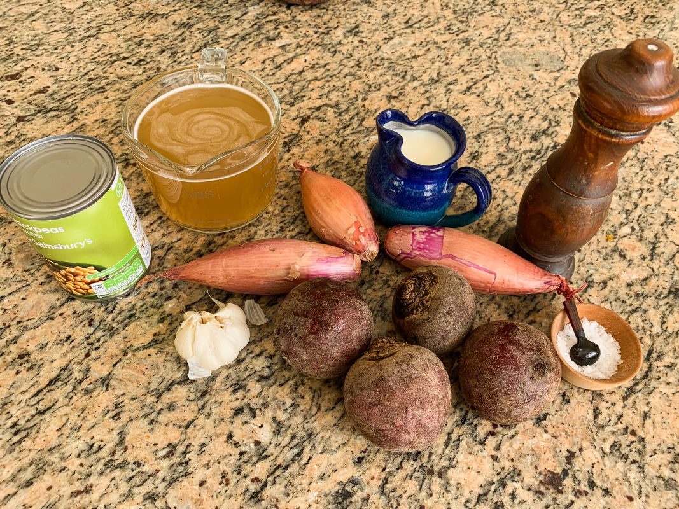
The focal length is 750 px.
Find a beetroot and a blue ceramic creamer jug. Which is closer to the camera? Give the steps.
Beetroot: pixel (398, 396), depth ≈ 44.1 cm
Blue ceramic creamer jug: pixel (422, 179), depth ≈ 52.0 cm
Compare the depths: 44.1 < 52.0
Closer: beetroot
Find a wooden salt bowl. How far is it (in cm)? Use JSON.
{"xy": [616, 333], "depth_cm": 50.6}
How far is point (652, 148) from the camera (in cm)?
65.4
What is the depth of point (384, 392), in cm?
44.3
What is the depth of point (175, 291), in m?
0.542
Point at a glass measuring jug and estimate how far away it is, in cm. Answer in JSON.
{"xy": [206, 143], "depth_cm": 53.6}
